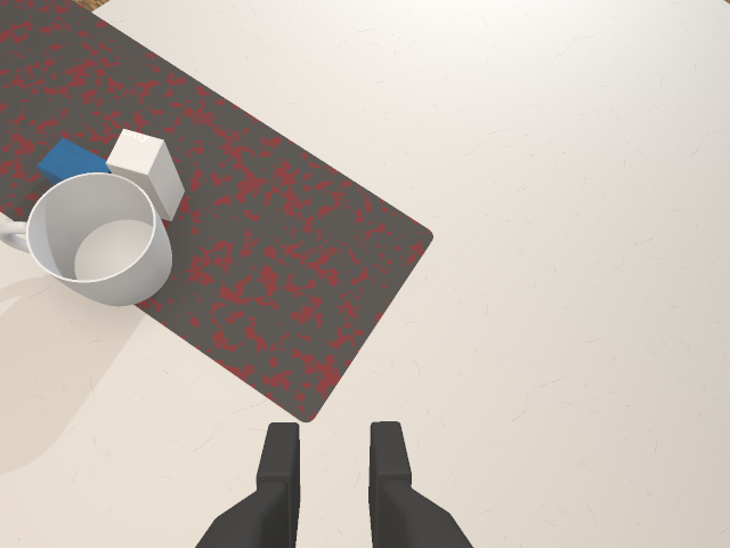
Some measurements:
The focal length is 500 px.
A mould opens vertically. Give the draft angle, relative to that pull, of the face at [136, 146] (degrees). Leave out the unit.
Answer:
90
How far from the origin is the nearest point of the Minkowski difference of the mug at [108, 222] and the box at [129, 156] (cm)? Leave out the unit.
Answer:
0.4
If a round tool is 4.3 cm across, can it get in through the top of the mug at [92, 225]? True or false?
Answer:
True
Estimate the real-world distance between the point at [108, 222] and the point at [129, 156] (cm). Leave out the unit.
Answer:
9.2
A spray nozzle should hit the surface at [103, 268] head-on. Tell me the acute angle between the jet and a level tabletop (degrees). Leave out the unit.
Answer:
90
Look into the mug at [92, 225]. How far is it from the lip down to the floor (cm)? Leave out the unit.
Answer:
7.5
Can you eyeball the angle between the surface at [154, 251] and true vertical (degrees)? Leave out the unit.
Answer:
0
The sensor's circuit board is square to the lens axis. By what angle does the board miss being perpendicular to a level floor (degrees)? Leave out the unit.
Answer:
69
